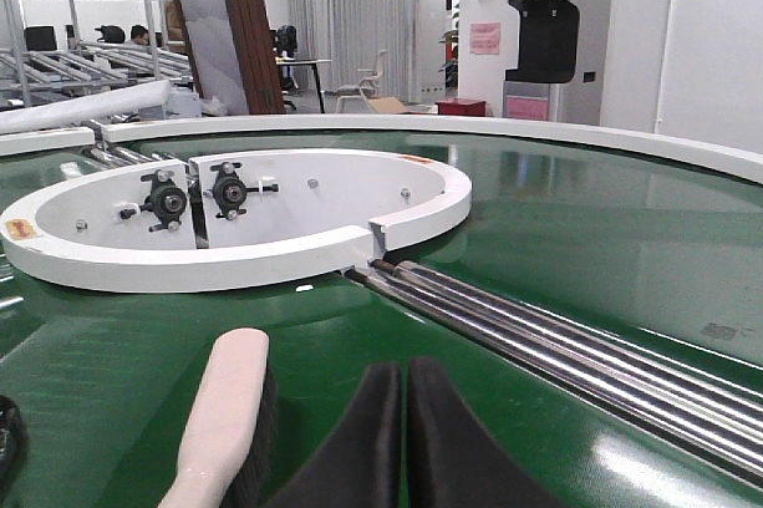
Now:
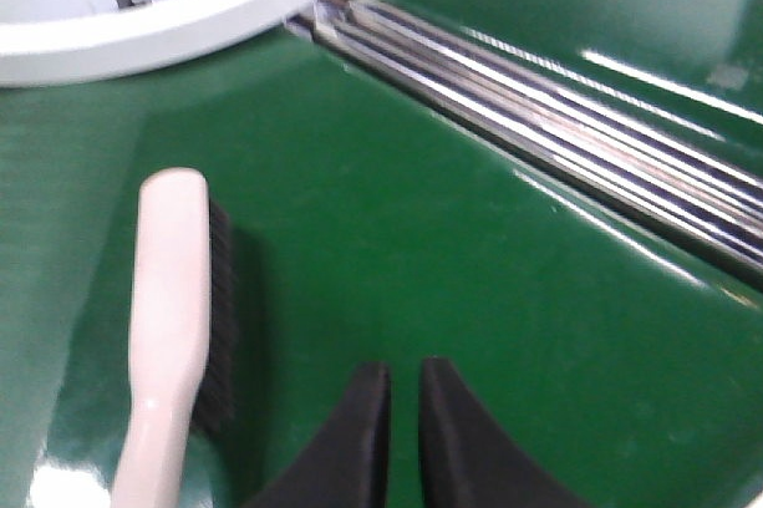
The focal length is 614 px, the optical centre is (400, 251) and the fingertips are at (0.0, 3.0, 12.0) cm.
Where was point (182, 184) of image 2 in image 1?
[249, 337]
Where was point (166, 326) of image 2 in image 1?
[217, 423]
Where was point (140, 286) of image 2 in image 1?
[200, 398]
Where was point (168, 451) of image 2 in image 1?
[203, 505]
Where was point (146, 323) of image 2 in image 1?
[201, 419]
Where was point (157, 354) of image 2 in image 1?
[206, 440]
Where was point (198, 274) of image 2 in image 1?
[251, 394]
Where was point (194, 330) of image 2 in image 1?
[241, 428]
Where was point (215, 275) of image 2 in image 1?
[262, 408]
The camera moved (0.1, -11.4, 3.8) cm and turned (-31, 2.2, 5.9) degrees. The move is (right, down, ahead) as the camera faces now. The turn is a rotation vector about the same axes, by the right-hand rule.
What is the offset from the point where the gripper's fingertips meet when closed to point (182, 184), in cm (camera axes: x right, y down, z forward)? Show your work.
In image 1: (249, 337)
Lens distortion: small
Corrected for the turn = (249, 337) rotated by (31, -2.2, -5.9) degrees = (204, 8)
Disparity in y = 8 - 184 = -176 px
Pixels from centre = 8 - 251 = -243 px
Depth = (focal length * move down - pixels from centre * move ahead) / disparity = (614 * (-11.4) - (-243) * 3.8) / (-176) = (-6999.6 - (-923.4)) / (-176) = -6076.2 / (-176) = 34.5 cm
Right of the camera = (x - centre x) * depth / focal length = (182 - 400) * 34.5 / 614 = -12.2 cm
Down from the camera = (y - centre y) * depth / focal length = (184 - 251) * 34.5 / 614 = -3.8 cm
Offset = (right, down, depth) - fingertips = (-12.2, -3.8, 34.5) - (0.0, 3.0, 12.0) = (-12.2, -6.8, 22.5) cm
Would the fingertips close on that exact spot? no
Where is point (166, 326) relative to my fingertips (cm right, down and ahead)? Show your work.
In image 1: (217, 423)
Lens distortion: small
Corrected for the turn = (217, 423) rotated by (31, -2.2, -5.9) degrees = (194, 103)
Disparity in y = 103 - 326 = -223 px
Pixels from centre = 103 - 251 = -148 px
Depth = (focal length * move down - pixels from centre * move ahead) / disparity = (614 * (-11.4) - (-148) * 3.8) / (-223) = (-6999.6 - (-562.4)) / (-223) = -6437.2 / (-223) = 28.9 cm
Right of the camera = (x - centre x) * depth / focal length = (166 - 400) * 28.9 / 614 = -11.0 cm
Down from the camera = (y - centre y) * depth / focal length = (326 - 251) * 28.9 / 614 = 3.5 cm
Offset = (right, down, depth) - fingertips = (-11.0, 3.5, 28.9) - (0.0, 3.0, 12.0) = (-11.0, 0.5, 16.9) cm
Would the fingertips close on that exact spot? no
